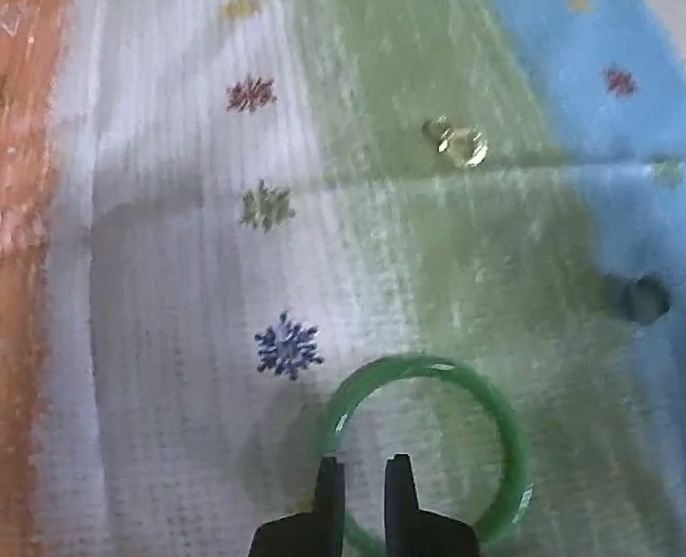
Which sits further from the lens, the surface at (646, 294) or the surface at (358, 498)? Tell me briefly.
The surface at (646, 294) lies farther out.
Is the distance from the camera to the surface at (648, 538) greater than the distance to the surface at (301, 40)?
no
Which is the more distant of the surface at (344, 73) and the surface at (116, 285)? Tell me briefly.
The surface at (344, 73).
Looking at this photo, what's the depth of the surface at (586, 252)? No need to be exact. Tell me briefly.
223 mm.
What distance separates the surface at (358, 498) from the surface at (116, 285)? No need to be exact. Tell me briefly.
Approximately 114 mm.
